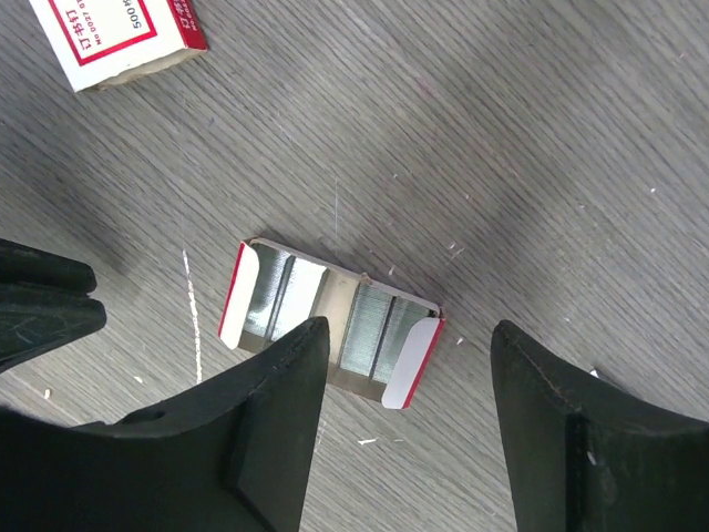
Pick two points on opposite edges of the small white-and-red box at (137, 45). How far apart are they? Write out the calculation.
Physical size ≈ 4.3 cm
Edge pixels: (51, 45), (206, 45)
Size in the image = 206 - 51 = 155 px
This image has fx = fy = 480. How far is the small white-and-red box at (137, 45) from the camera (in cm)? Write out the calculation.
Distance = focal length · physical size / size in the image = 480 · 4.3 / 155 = 13.3 cm
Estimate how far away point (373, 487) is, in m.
0.195
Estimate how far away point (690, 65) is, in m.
0.133
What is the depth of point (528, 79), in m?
0.139
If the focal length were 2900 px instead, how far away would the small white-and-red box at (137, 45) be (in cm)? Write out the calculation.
Distance = focal length · physical size / size in the image = 2900 · 4.3 / 155 = 80.5 cm
